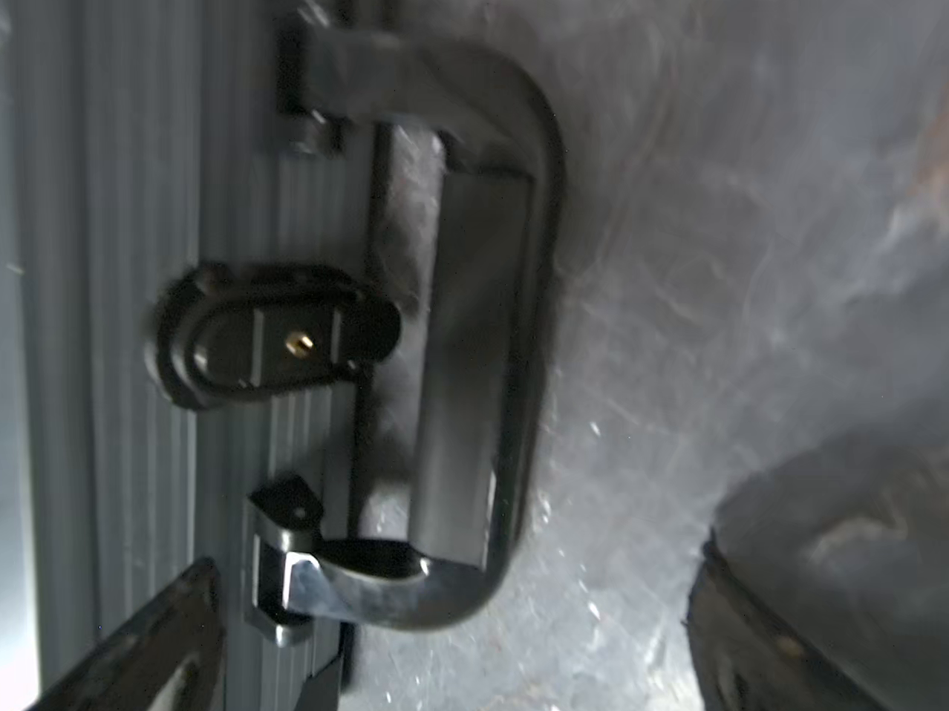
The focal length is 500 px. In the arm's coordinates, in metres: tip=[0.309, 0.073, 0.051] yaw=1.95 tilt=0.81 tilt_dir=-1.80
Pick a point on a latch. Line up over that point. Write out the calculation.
Latch: pixel (270, 332)
Spot straight below the gripper: (572, 512)
Offset right in the image ~ -0.052 m
Offset up in the image ~ 0.042 m
Image right, in the arm's axes = (cos(yaw), sin(yaw)) = (cos(1.95), sin(1.95)) = (-0.370, 0.929)
Image up, in the arm's axes = (-sin(yaw), cos(yaw)) = (-0.929, -0.370)
Move = offset right * image right + offset up * image up = -0.052 * (-0.370, 0.929) + 0.042 * (-0.929, -0.370) = (-0.020, -0.064) m
Goal = tip + move = (0.309, 0.073) + (-0.020, -0.064) = (0.289, 0.009) m
Length of the move = sqrt((-0.020)**2 + (-0.064)**2) = 0.067 m
Lined up already (within 0.02 m)? 0.067 >= 0.02, so no
